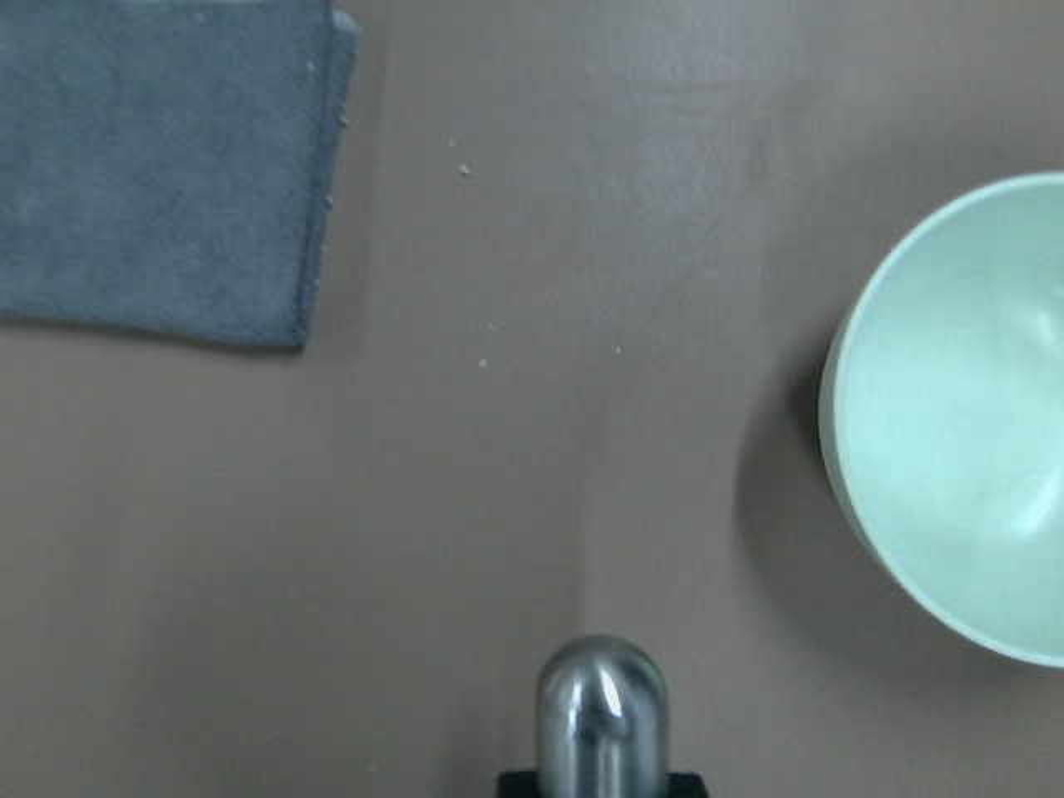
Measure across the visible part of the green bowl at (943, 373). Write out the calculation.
True size ≈ 11.2 cm
Opposite edges: (941, 210), (941, 620)
Size in pixels = 620 - 210 = 410 px
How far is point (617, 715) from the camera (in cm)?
14.3
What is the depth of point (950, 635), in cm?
26.1
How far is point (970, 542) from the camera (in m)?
0.254
